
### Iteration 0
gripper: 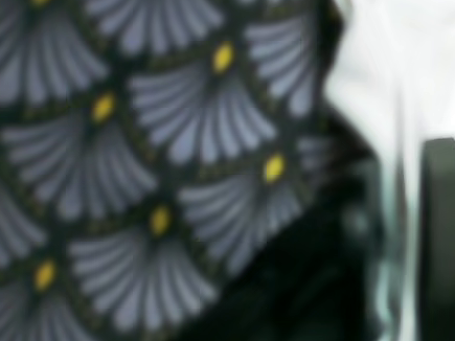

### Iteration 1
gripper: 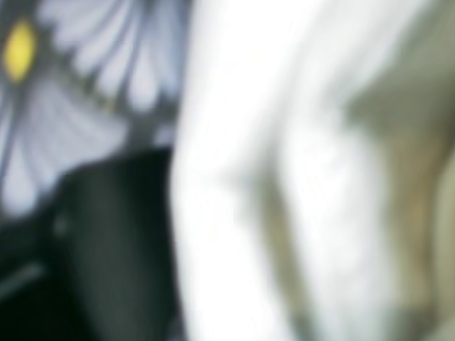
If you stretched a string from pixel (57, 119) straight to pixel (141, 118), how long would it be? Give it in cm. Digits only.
1.5

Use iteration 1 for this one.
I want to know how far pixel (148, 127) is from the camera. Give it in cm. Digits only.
9.7

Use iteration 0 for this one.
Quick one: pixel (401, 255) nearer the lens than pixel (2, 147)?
yes

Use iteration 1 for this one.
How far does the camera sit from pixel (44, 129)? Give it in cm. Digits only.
10.6

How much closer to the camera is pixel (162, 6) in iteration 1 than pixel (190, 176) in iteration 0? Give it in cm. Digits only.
3.3

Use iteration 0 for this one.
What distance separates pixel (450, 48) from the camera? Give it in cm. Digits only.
11.6

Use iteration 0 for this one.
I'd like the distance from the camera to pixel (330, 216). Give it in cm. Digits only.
9.4

